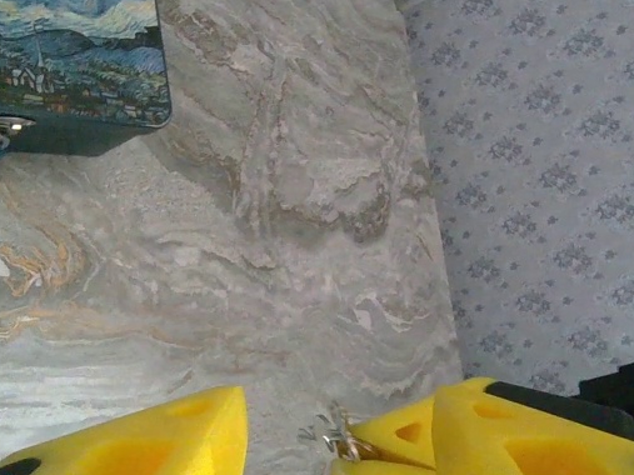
Out of the spot at pixel <383, 166> and the spot at pixel <311, 411>, the one further from the camera is the spot at pixel <383, 166>.
The distance between the lens and the spot at pixel <116, 1> is 28 cm.
The camera is separated from the spot at pixel <24, 218> by 29 cm.
Straight-line distance, the spot at pixel <188, 226> to the spot at pixel <383, 166>: 32 cm.
In camera coordinates, the spot at pixel <236, 155> has a depth of 43 cm.
Of the spot at pixel <373, 325> and the spot at pixel <188, 226>, nearest the camera position is the spot at pixel <188, 226>.
The 3D distance between the spot at pixel <24, 218> and the spot at pixel <373, 325> comes to 37 cm.
